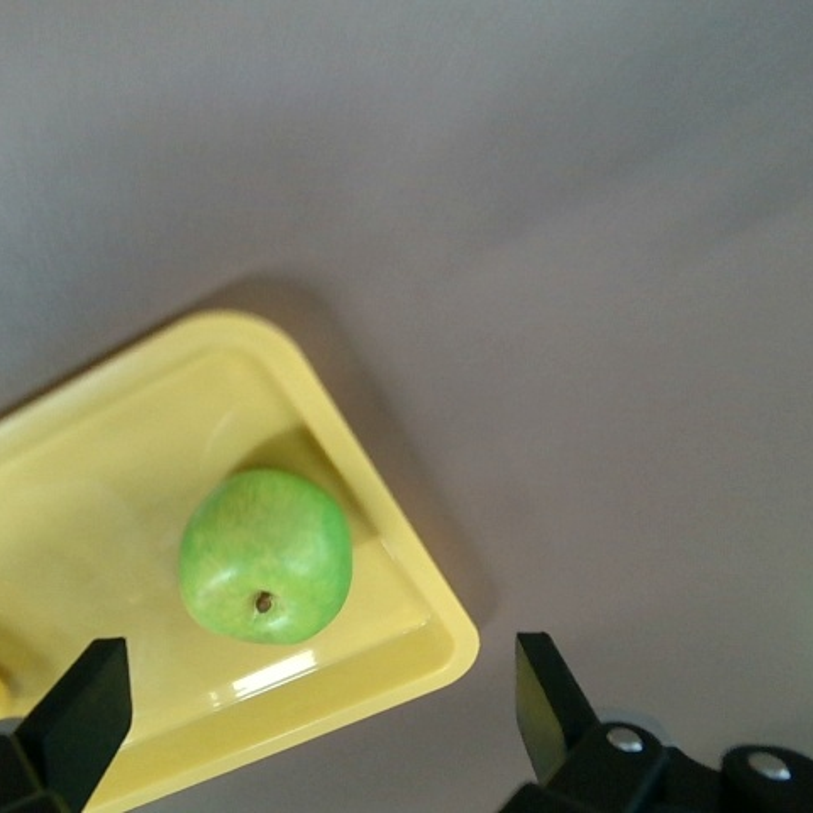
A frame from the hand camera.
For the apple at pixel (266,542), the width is 3.1 in.
